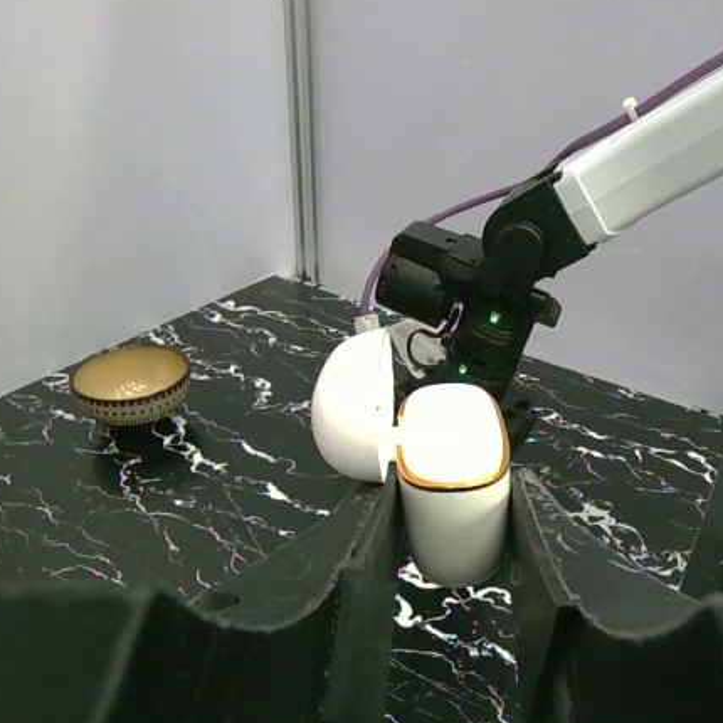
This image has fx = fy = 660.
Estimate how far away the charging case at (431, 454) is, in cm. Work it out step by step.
True span ~ 5.3 cm
Edge pixels: (339, 346), (503, 539)
Apparent span = sqrt((503 - 339)**2 + (539 - 346)**2) = 253 px
Depth = focal length * true span / apparent span = 660 * 5.3 / 253 = 13.8 cm
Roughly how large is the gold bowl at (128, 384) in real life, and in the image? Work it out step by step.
True span ~ 10.6 cm
Edge pixels: (71, 385), (187, 385)
Apparent span = 187 - 71 = 116 px
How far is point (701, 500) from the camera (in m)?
0.651
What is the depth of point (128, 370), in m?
0.680
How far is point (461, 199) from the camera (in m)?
0.893
